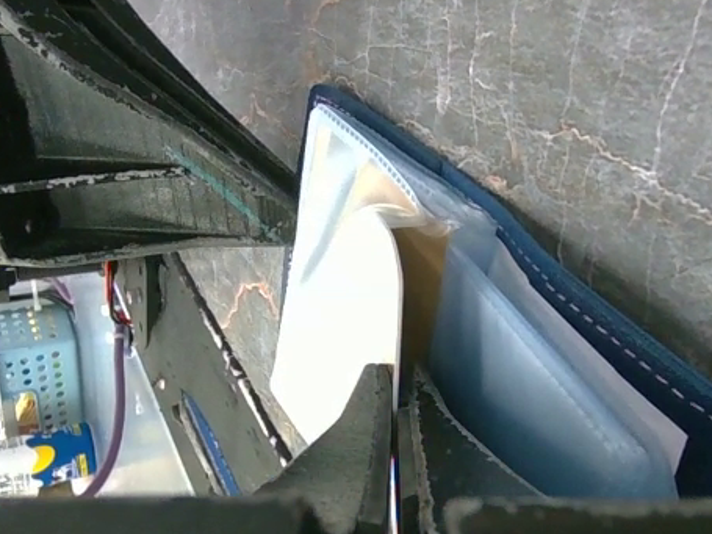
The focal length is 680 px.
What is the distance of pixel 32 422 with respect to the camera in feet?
2.607

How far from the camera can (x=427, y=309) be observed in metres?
0.137

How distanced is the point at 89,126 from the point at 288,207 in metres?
0.054

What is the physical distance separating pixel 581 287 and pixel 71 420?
2.720 ft

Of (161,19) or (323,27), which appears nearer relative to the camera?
(323,27)

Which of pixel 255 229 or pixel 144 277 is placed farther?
pixel 144 277

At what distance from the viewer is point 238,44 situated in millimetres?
243

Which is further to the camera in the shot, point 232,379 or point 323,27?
point 232,379

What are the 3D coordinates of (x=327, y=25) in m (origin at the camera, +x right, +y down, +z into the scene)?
(-0.007, -0.064, 0.185)

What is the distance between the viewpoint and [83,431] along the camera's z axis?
783mm

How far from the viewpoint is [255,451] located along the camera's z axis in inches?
11.27

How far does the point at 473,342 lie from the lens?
0.410 ft

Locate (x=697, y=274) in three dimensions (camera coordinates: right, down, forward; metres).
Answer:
(0.050, 0.001, 0.095)

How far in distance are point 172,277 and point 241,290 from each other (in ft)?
0.350

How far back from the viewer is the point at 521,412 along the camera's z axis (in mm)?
115

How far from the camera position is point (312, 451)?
0.307ft

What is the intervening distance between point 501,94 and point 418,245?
33mm

